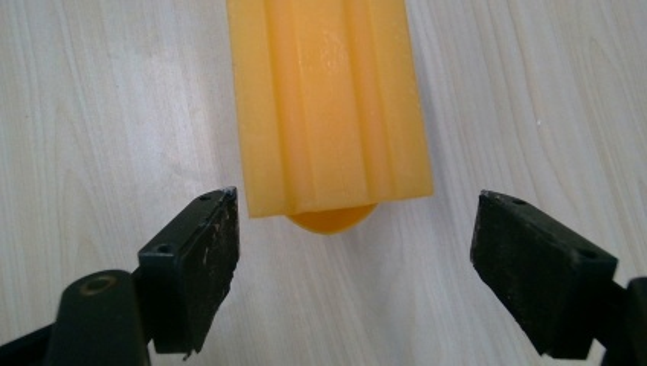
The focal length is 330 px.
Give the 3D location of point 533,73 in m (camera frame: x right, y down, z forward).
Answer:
(0.139, -0.072, 0.218)

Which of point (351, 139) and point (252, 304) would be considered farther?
point (252, 304)

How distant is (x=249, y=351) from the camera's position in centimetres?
20.2

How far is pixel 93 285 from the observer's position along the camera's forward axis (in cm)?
6.3

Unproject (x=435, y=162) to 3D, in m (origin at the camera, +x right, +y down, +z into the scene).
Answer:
(0.072, -0.013, 0.213)

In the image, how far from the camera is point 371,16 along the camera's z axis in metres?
0.134

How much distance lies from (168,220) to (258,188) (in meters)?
0.112

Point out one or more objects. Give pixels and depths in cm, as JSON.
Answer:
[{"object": "orange plastic box", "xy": [327, 107], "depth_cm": 12.8}]

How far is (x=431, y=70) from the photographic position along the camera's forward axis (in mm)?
215

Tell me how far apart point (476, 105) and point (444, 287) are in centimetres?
11.9

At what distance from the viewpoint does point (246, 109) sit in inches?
4.96

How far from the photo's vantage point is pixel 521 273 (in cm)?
7.8

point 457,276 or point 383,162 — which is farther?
point 457,276

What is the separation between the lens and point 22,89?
0.208m

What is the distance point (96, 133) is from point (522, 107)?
274 millimetres

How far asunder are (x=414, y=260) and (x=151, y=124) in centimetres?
18.7

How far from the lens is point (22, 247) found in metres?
0.202

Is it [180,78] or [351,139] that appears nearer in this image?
[351,139]
